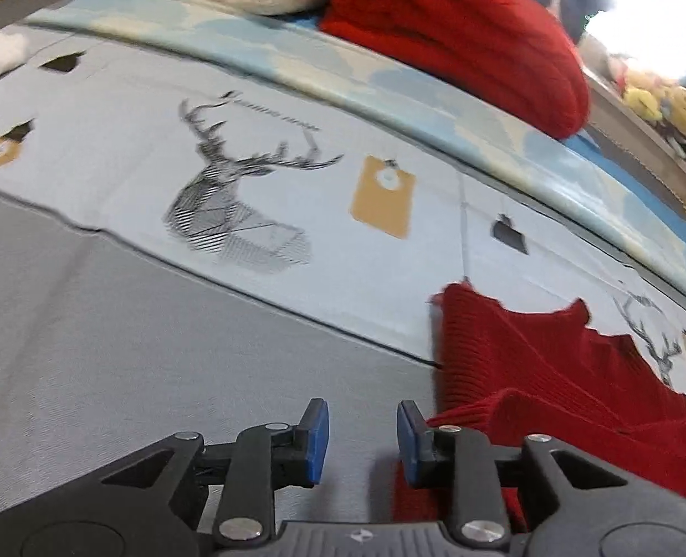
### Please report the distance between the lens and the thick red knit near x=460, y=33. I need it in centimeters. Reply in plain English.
The thick red knit near x=460, y=33 lies at roughly 64.2 cm from the camera.

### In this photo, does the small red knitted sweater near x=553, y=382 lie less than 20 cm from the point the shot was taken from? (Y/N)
N

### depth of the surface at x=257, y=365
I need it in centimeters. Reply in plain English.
The estimated depth of the surface at x=257, y=365 from the camera is 26.5 cm.

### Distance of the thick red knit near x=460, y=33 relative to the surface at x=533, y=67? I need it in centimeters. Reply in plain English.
The actual distance between the surface at x=533, y=67 and the thick red knit near x=460, y=33 is close to 15.2 cm.

